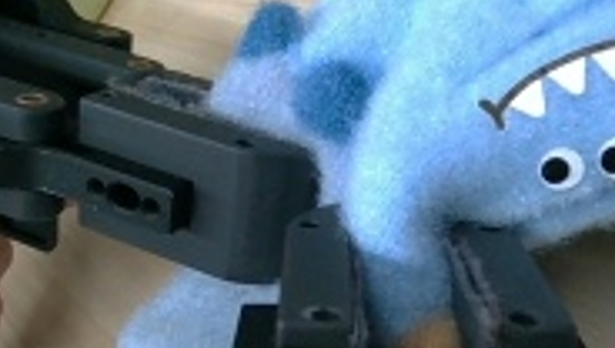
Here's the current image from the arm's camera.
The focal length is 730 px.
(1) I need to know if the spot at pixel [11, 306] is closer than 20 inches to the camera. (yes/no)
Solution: Yes.
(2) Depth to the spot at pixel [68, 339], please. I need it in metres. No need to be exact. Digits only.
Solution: 0.21
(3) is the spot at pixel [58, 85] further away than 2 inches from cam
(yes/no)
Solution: Yes.
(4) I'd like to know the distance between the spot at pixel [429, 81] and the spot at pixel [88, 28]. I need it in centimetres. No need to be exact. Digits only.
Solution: 10
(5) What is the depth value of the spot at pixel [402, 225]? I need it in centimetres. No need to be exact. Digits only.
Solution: 9
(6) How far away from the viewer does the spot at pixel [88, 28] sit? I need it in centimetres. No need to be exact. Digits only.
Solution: 17
